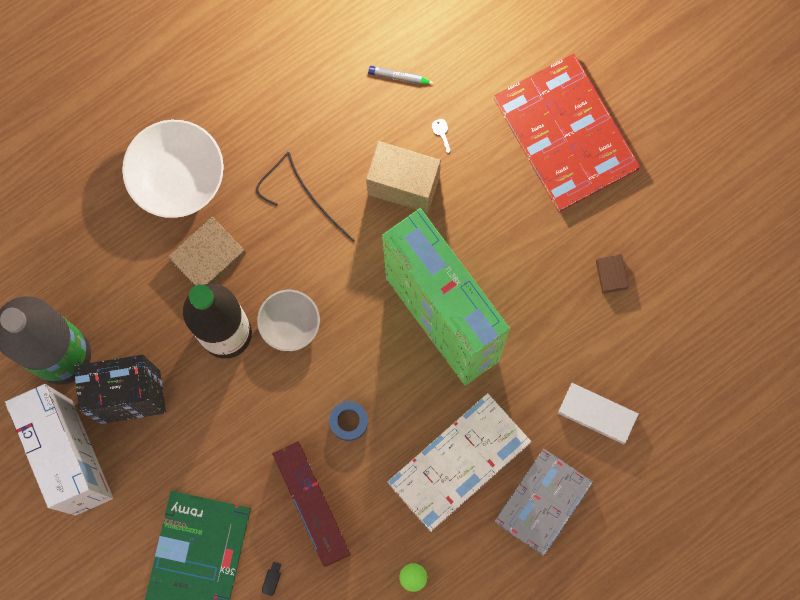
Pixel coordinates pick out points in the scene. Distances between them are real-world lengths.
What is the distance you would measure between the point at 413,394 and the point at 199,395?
0.309m

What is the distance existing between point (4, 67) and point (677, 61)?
3.304ft

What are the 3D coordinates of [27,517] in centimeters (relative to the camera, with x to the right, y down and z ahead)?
(-53.2, 31.1, 247.5)

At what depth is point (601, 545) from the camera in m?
2.460

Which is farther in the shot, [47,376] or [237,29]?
[237,29]

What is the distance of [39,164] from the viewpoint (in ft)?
8.421

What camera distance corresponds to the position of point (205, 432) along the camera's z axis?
2.494 m

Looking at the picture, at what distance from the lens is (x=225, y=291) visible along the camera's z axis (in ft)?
7.634

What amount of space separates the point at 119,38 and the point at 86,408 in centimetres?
60.0

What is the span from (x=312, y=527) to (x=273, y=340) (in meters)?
0.278

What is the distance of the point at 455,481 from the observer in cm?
243.9

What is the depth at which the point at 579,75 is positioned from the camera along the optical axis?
256.3 cm

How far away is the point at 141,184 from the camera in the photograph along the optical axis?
254.5 cm

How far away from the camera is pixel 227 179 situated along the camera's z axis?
2560 mm

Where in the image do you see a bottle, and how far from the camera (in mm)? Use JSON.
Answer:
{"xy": [217, 320], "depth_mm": 2299}

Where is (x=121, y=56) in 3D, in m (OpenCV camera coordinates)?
(-0.417, -0.365, 2.595)

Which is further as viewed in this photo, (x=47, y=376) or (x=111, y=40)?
(x=111, y=40)
